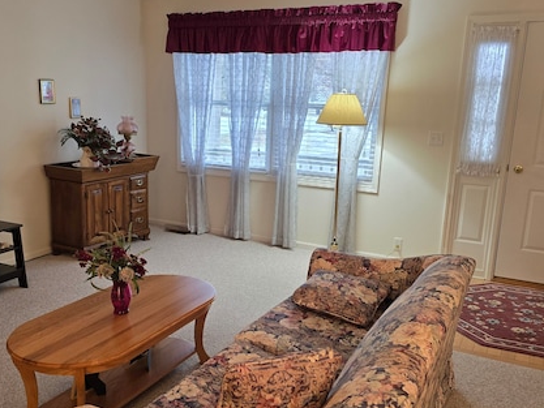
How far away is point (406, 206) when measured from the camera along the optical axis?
16.4 feet

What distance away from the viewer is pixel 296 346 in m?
2.42

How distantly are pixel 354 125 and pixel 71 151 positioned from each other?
8.88ft

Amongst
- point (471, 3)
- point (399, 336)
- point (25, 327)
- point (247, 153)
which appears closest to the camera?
point (399, 336)

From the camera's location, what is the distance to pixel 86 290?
4095 mm

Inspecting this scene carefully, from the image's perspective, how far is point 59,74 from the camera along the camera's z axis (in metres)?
4.91

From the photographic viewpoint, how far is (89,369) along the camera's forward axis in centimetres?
214

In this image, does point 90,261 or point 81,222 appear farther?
point 81,222

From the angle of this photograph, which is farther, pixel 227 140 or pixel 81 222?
pixel 227 140

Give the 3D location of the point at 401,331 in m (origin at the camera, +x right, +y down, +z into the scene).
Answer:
(0.42, 0.42, 1.78)

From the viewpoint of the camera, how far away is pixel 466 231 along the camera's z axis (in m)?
4.84

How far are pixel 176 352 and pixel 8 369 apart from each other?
93 cm

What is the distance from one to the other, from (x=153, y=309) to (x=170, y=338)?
56cm

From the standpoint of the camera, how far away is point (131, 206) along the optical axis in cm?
533

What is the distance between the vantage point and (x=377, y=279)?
297cm

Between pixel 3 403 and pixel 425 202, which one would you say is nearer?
pixel 3 403

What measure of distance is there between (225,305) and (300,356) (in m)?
2.44

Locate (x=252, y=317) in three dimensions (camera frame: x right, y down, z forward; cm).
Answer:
(-14, 80, 376)

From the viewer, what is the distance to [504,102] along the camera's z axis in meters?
4.53

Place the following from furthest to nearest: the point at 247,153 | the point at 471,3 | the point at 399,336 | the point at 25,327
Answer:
1. the point at 247,153
2. the point at 471,3
3. the point at 25,327
4. the point at 399,336

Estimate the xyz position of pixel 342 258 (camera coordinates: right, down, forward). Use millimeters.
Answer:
(401, 316, 3127)

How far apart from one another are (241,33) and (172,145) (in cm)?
146

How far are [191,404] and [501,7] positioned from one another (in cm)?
398
